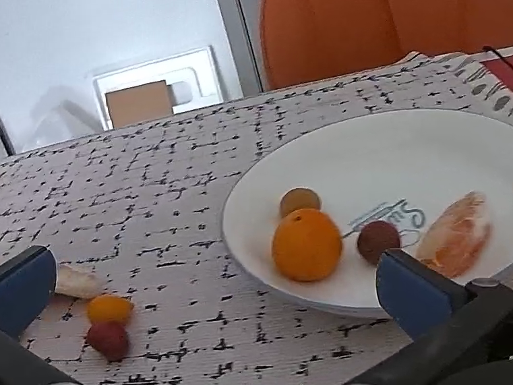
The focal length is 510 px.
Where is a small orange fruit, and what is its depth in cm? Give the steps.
Pixel: (305, 250)
Edges: (307, 208), (307, 281)
Span in the image = 281 - 208 = 73 px
Real span ≈ 4.0 cm
Depth = focal length · real span / span in the image = 510 · 4.0 / 73 = 27.9 cm
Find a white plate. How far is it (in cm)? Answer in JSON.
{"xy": [399, 168], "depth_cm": 34.1}
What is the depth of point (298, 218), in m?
0.271
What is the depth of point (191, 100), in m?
1.841
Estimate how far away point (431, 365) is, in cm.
6.2
